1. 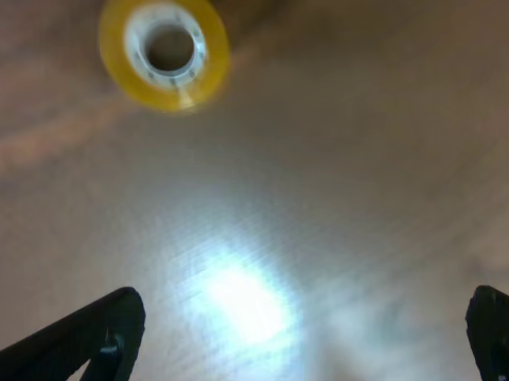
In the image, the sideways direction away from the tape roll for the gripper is right.
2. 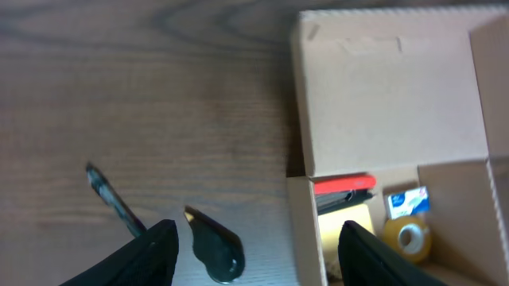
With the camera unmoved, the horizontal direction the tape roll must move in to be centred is left.
